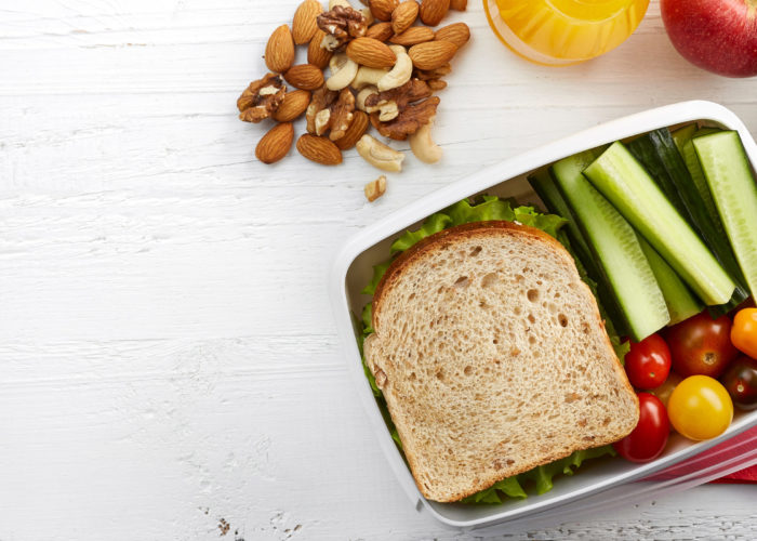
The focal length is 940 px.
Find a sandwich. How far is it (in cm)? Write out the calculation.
Position in the image: (491, 352)
Endpoints: (450, 211), (528, 471)
Apparent size = √((528 - 450)² + (471 - 211)²) = 271 px
Physical size ≈ 11.7 cm
Depth = focal length × physical size / apparent size = 940 × 11.7 / 271 = 40.6 cm
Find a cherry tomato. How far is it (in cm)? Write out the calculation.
Position in the image: (646, 432)
Endpoints: (634, 461), (659, 398)
Apparent size = √((659 - 634)² + (461 - 398)²) = 68 px
Physical size ≈ 2.9 cm
Depth = focal length × physical size / apparent size = 940 × 2.9 / 68 = 40.1 cm
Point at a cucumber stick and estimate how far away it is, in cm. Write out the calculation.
Position in the image: (614, 249)
Endpoints: (567, 158), (655, 329)
Apparent size = √((655 - 567)² + (329 - 158)²) = 192 px
Physical size ≈ 8.3 cm
Depth = focal length × physical size / apparent size = 940 × 8.3 / 192 = 40.6 cm
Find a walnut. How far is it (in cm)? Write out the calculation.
Position in the image: (401, 109)
Endpoints: (371, 120), (437, 97)
Apparent size = √((437 - 371)² + (120 - 97)²) = 70 px
Physical size ≈ 3.2 cm
Depth = focal length × physical size / apparent size = 940 × 3.2 / 70 = 43.0 cm
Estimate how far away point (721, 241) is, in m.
0.403
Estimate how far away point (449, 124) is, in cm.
44.8
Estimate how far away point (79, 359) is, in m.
0.459
